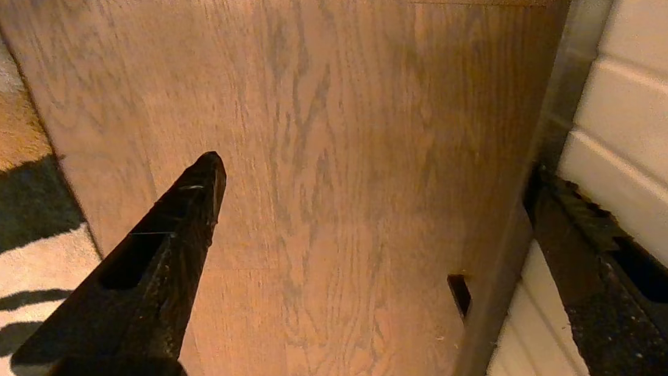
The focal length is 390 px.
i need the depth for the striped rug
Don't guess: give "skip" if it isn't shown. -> approx. 457 mm
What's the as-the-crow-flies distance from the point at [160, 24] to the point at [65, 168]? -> approx. 187 mm
